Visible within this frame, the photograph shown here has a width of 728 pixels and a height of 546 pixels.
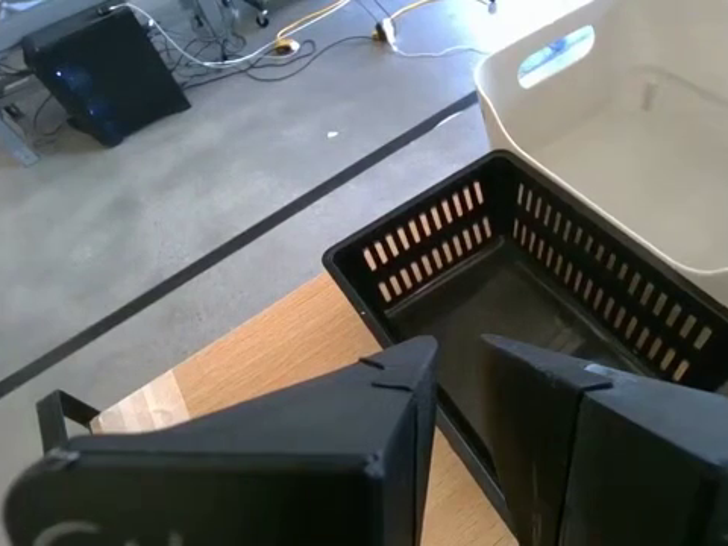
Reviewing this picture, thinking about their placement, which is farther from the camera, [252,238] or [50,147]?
[50,147]

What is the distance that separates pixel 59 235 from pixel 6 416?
0.756 metres

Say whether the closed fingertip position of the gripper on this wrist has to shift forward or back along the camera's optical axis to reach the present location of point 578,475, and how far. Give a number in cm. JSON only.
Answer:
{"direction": "back", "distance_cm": 5.2}

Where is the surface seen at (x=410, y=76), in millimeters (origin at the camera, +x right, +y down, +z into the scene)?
(200, -832, 2072)

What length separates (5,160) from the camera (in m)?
2.452

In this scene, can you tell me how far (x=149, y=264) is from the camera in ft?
5.649

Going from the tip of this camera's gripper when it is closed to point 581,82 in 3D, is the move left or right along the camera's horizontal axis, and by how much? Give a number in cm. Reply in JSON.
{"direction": "right", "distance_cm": 12.4}

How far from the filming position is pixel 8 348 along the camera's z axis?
1637 millimetres

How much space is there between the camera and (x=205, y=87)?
2.454 metres

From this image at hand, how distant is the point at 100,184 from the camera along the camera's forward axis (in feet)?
6.977

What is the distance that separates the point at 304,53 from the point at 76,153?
1142mm

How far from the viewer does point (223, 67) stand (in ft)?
8.132

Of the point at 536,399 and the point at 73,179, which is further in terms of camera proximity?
the point at 73,179

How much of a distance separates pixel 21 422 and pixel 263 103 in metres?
1.490

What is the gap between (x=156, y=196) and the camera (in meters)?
1.972

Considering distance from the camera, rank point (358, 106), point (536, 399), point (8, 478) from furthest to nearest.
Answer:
point (358, 106) > point (8, 478) > point (536, 399)

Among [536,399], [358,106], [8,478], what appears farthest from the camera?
[358,106]

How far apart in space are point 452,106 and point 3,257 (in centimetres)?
178.5

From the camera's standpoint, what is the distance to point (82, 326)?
160.7 centimetres

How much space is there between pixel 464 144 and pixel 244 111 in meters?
1.043

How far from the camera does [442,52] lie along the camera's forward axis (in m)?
2.137

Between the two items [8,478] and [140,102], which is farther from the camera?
[140,102]

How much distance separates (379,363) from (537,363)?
26 mm

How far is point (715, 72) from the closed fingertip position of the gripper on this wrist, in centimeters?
29.9

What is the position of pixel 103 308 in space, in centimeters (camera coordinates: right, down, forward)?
(-82.3, 11.4, 164.1)

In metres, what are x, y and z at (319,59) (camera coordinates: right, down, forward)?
(-0.206, -1.010, 2.357)

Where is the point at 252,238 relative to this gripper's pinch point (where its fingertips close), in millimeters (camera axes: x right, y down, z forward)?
(-387, -134, 1573)
